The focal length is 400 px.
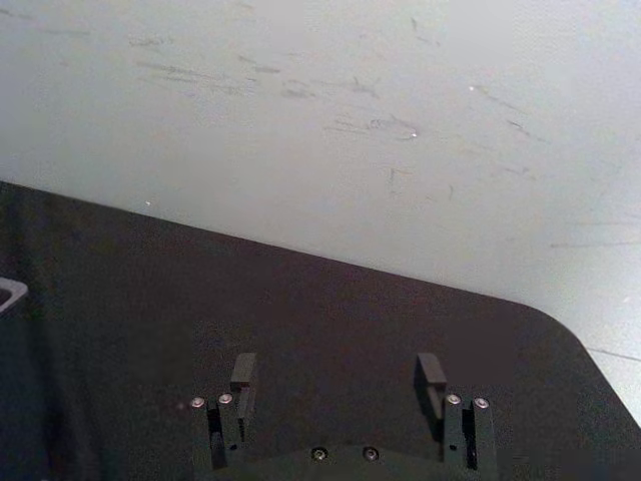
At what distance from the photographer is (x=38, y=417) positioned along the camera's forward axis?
0.756 feet

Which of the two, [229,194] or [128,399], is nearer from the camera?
[128,399]

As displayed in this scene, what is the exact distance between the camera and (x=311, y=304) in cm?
36.8

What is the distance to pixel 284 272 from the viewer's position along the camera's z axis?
15.81 inches

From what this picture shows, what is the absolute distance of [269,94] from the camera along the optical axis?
370 millimetres

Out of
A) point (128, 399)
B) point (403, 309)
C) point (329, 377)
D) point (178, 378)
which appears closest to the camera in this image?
point (128, 399)

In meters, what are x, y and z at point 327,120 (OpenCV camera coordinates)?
(0.008, -0.114, 0.376)

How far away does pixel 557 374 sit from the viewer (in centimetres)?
35.3

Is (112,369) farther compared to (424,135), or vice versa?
(424,135)

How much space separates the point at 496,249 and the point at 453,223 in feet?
0.187

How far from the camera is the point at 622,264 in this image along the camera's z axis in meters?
0.414

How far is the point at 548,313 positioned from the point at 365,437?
30.6 cm

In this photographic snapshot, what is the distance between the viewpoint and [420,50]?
338 millimetres

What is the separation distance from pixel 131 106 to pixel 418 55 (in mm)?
278

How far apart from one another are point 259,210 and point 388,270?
0.520ft

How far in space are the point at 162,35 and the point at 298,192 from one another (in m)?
0.192

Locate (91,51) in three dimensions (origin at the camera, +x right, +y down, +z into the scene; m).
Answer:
(-0.214, -0.179, 0.369)

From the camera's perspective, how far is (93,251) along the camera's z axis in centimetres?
36.7

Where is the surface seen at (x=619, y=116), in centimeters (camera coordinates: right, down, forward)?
(26.6, -11.0, 34.6)

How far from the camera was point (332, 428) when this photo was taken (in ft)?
0.873

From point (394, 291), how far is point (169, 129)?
282mm

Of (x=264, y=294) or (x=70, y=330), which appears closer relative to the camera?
(x=70, y=330)

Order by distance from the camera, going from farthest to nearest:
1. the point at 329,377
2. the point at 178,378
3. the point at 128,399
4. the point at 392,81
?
the point at 392,81
the point at 329,377
the point at 178,378
the point at 128,399
